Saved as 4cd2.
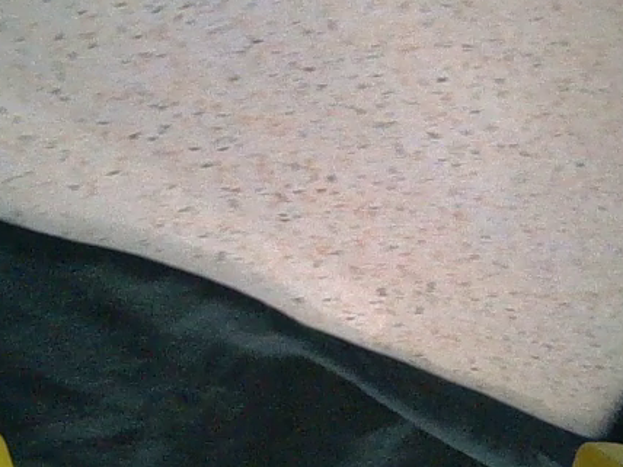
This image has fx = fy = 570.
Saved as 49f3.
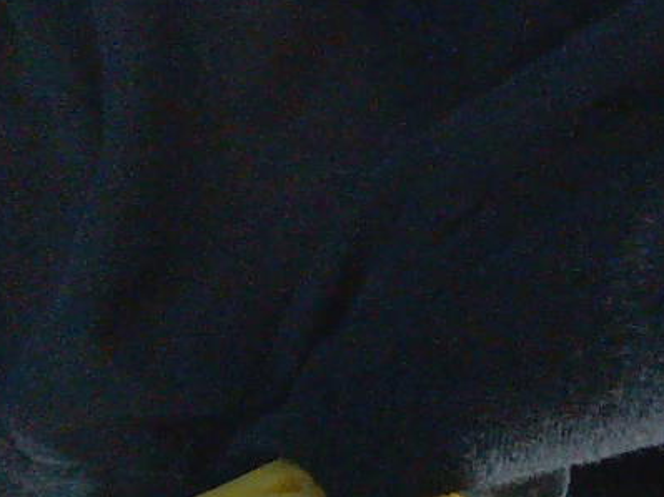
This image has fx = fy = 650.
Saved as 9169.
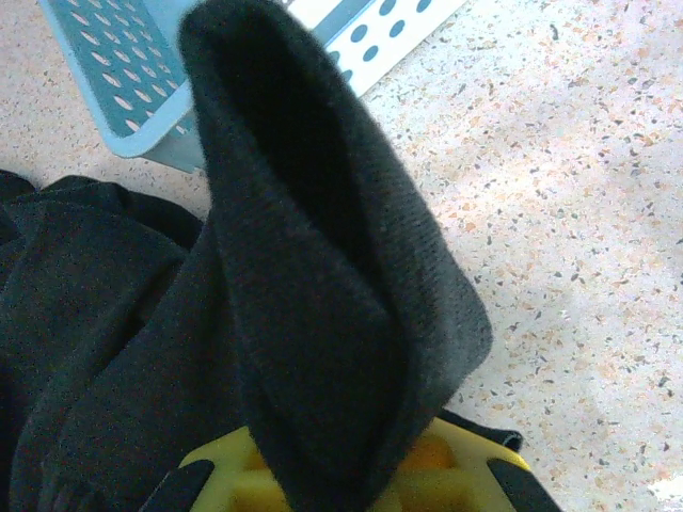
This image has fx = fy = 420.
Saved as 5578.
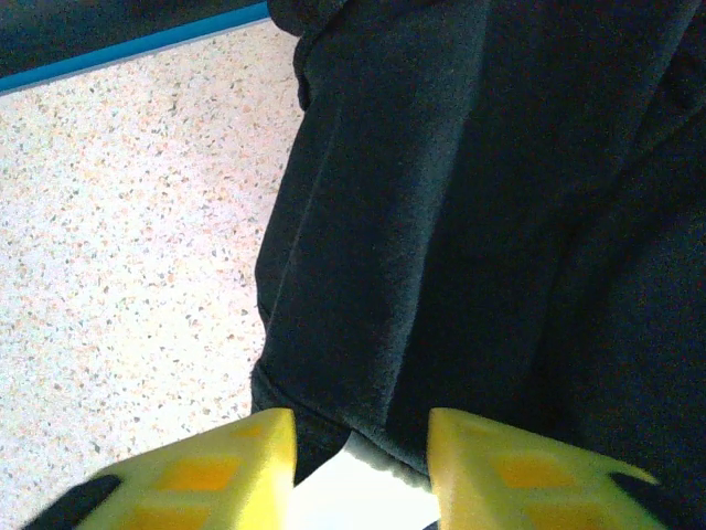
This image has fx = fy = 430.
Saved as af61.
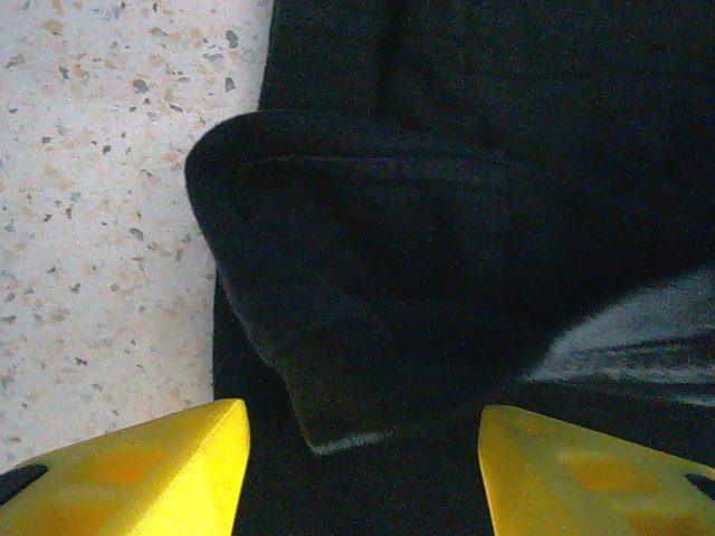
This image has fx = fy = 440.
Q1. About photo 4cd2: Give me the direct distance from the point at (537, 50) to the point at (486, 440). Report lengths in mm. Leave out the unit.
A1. 192

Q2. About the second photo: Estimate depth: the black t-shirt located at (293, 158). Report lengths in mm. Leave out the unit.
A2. 111

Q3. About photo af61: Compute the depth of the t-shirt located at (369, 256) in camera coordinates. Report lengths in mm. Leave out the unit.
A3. 110

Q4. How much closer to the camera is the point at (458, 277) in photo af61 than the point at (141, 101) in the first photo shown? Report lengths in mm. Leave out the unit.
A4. 76

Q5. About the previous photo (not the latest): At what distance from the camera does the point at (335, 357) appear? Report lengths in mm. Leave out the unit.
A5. 113

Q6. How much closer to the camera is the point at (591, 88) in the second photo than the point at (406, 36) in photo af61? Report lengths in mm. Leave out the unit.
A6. 24

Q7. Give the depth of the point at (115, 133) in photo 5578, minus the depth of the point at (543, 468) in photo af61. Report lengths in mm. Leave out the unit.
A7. 183

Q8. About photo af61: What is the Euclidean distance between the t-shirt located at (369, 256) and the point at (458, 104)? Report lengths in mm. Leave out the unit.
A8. 47

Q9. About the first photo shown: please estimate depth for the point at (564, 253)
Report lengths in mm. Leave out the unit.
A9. 298

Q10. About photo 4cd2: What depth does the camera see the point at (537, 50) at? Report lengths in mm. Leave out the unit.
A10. 290

